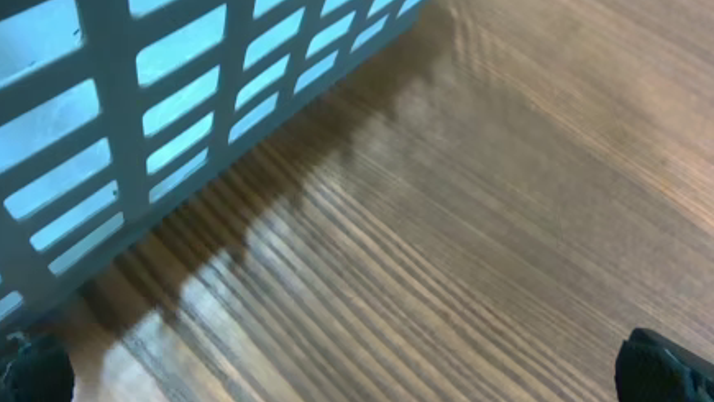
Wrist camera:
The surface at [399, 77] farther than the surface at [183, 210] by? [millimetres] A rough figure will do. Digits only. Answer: 66
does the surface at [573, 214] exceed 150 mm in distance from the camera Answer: yes
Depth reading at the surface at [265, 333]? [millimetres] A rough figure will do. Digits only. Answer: 218
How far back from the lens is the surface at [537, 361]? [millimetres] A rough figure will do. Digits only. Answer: 234
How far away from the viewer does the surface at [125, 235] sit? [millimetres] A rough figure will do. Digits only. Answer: 204
